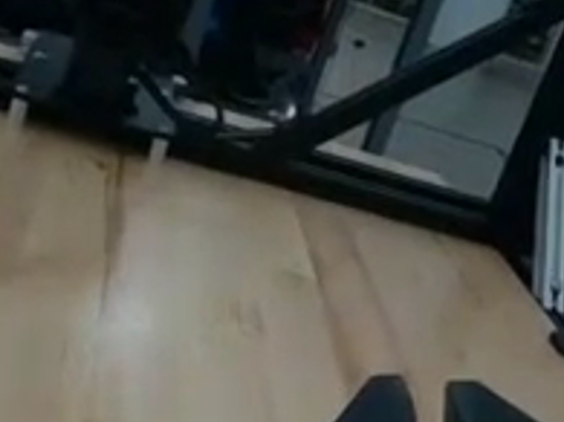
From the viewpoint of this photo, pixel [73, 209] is 605 mm away.
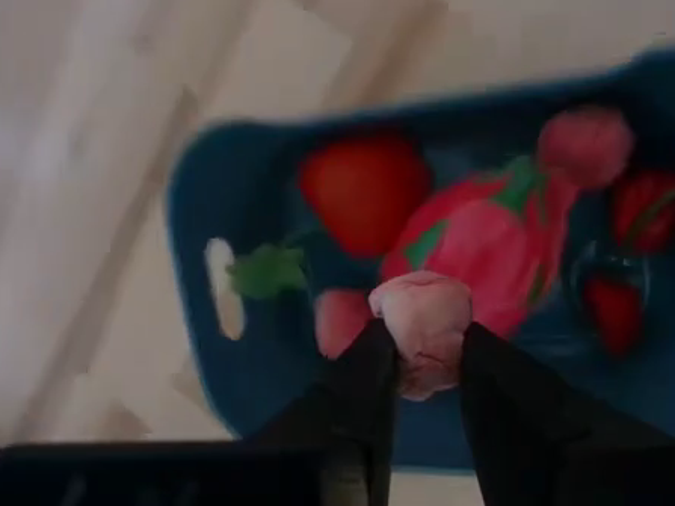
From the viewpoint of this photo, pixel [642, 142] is 135 mm away.
